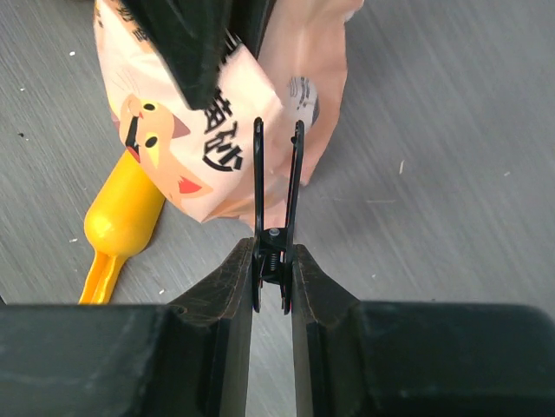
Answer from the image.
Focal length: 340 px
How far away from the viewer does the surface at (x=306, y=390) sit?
I'd say 7.2 centimetres.
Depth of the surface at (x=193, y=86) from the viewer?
Roughly 15.8 centimetres from the viewpoint.
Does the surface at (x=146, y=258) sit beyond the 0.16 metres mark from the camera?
yes
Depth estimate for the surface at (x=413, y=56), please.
33.0 centimetres or so.
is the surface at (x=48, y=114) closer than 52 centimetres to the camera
yes
